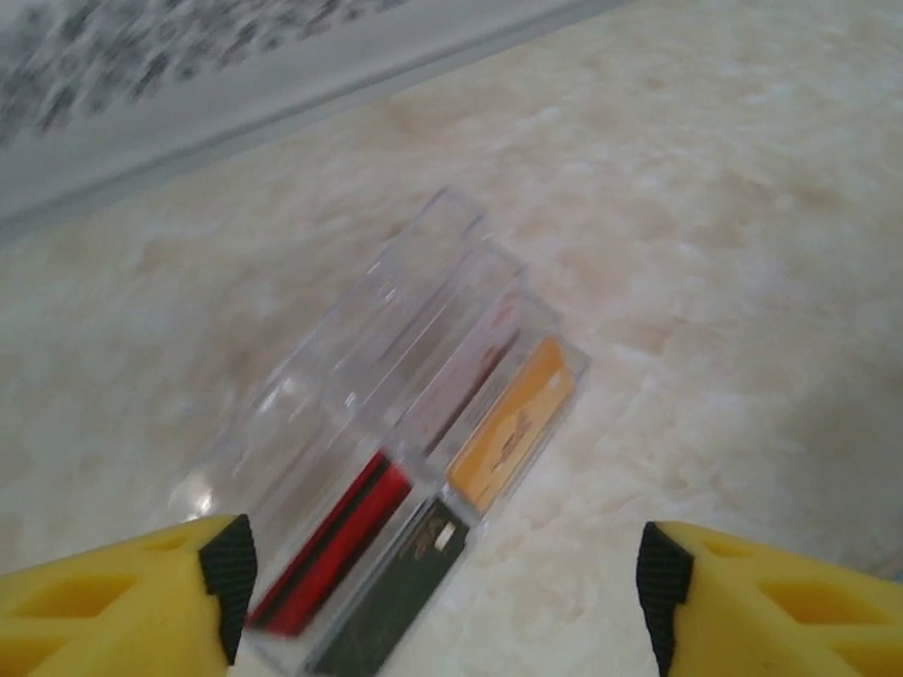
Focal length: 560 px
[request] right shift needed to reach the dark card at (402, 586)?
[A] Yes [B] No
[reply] [B] No
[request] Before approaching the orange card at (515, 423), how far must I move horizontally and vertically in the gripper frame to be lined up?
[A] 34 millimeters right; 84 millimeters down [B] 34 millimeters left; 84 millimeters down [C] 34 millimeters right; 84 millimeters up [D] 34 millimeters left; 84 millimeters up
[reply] [A] 34 millimeters right; 84 millimeters down
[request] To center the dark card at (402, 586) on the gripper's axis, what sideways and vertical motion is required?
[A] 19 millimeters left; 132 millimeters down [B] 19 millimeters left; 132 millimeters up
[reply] [A] 19 millimeters left; 132 millimeters down
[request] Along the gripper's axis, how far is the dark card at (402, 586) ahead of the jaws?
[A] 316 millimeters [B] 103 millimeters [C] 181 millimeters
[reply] [B] 103 millimeters
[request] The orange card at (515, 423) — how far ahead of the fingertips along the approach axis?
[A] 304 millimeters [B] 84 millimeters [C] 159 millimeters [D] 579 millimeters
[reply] [C] 159 millimeters
